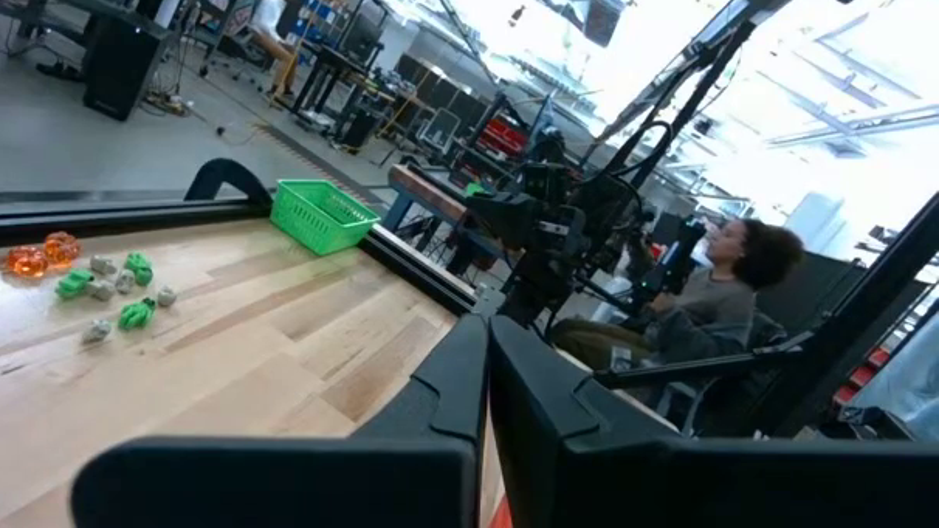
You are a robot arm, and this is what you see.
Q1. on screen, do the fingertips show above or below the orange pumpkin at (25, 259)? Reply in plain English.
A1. In the camera image, the fingertips are below the orange pumpkin at (25, 259).

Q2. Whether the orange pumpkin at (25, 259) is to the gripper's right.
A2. No

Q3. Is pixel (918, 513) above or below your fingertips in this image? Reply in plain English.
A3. Pixel (918, 513) appears below the fingertips in the image.

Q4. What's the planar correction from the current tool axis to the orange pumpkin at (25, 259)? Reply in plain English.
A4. To line the gripper up with the orange pumpkin at (25, 259) in its own frame, it should move 30.4 cm left and 6.7 cm down.

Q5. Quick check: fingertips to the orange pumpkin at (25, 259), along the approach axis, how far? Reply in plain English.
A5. In the gripper's forward direction, the gap from the tips to the orange pumpkin at (25, 259) measures 22.6 cm.

